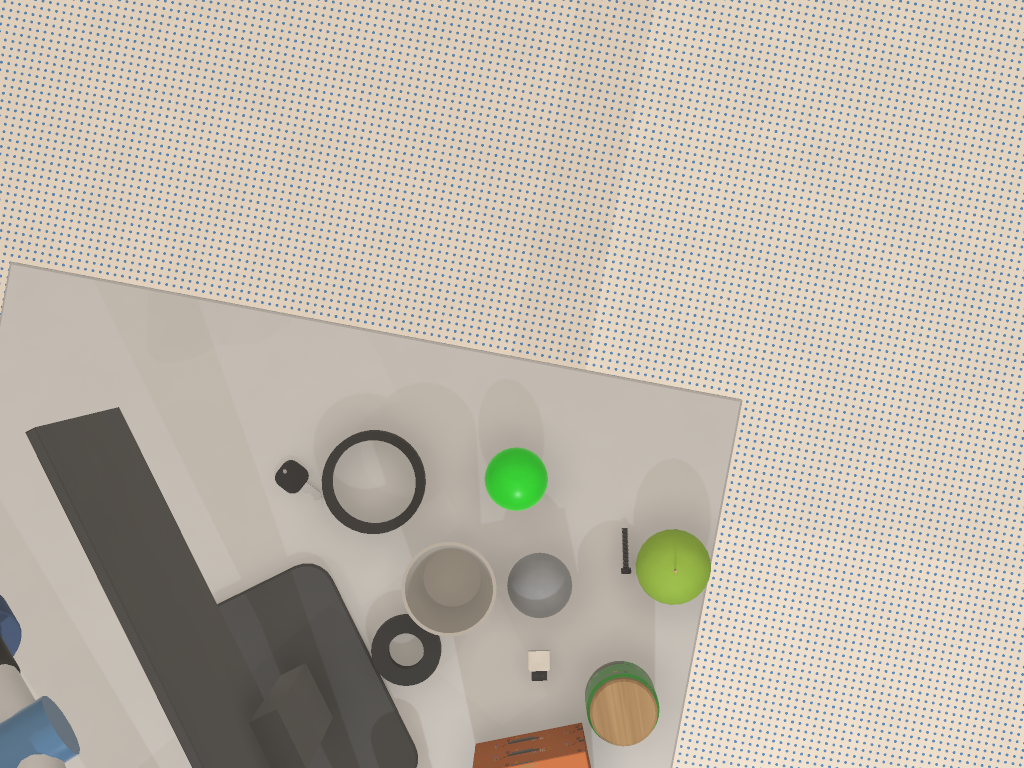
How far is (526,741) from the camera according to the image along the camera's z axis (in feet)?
7.63

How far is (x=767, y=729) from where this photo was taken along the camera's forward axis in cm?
321.3

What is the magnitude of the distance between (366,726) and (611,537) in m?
0.28

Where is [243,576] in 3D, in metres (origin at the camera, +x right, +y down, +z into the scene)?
(-0.243, 0.174, 2.369)

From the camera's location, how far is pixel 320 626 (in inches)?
92.89

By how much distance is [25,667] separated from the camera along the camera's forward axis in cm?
237.3

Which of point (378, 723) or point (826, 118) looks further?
point (826, 118)

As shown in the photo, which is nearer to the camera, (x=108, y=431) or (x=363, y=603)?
(x=108, y=431)

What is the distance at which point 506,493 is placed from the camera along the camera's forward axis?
2311mm

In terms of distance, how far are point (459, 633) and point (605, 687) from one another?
0.442 ft

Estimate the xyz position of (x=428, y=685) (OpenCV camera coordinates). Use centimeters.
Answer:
(-7.6, 27.3, 237.0)

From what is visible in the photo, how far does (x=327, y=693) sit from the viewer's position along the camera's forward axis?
236.1 cm

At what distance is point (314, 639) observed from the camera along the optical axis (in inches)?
92.91

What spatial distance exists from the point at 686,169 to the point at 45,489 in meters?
1.10

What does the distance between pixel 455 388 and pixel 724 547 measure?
92.1 cm

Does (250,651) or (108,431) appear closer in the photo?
(108,431)

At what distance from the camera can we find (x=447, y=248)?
10.495ft
